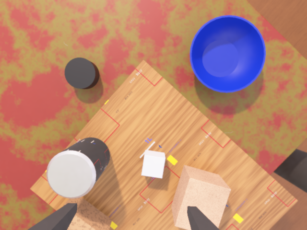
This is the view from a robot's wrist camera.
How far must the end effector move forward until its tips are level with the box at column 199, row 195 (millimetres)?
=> 188 mm
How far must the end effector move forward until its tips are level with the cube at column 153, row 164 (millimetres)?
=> 219 mm
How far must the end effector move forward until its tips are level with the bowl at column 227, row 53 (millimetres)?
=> 247 mm
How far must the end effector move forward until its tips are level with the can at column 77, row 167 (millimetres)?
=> 149 mm
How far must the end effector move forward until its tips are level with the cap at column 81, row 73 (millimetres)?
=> 228 mm
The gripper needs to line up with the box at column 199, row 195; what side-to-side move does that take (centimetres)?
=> right by 9.8 cm
